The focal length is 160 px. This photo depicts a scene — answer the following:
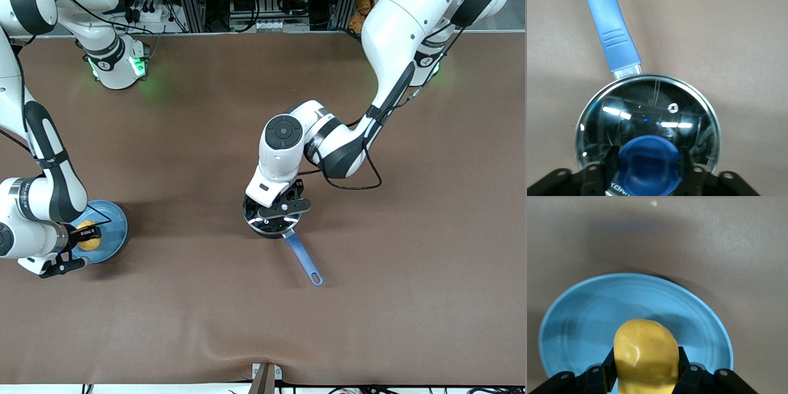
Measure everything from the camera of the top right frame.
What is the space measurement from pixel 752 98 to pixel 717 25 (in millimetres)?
138

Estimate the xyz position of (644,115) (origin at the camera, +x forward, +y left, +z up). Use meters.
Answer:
(0.173, 0.015, -0.017)

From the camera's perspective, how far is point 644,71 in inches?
10.23

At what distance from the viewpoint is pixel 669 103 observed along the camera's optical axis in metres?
0.175

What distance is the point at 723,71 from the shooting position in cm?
26.7

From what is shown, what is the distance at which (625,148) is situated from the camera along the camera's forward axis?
14.4 centimetres

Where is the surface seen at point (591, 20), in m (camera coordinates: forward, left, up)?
(0.247, 0.106, 0.125)

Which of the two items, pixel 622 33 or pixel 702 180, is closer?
pixel 702 180

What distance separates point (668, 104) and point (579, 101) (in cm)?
16.6

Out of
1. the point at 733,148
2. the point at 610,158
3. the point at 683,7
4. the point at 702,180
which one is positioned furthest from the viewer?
the point at 733,148

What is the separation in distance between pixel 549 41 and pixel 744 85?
0.328 m

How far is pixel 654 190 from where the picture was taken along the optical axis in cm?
14.3

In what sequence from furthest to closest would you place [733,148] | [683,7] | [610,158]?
[733,148], [683,7], [610,158]

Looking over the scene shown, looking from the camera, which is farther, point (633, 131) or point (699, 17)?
point (699, 17)

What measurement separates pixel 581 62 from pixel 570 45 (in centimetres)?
3.1

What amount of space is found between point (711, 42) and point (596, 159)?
240 millimetres

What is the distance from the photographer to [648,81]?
17.3 cm

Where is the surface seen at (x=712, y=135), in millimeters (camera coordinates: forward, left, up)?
(174, -59, -40)

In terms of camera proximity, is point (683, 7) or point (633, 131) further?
point (683, 7)

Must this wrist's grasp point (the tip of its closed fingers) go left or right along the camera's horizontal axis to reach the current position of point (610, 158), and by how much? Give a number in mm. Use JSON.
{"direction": "left", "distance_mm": 30}

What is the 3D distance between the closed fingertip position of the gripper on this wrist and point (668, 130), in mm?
36

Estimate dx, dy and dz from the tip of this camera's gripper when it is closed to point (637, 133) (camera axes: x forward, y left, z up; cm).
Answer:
(0.8, 1.3, 2.6)

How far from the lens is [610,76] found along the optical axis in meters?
0.258

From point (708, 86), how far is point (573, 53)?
0.746ft

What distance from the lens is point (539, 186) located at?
0.303ft

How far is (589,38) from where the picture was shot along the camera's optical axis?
0.821ft

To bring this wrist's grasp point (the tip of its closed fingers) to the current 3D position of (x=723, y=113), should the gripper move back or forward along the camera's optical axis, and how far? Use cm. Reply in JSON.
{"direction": "forward", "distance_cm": 11.1}
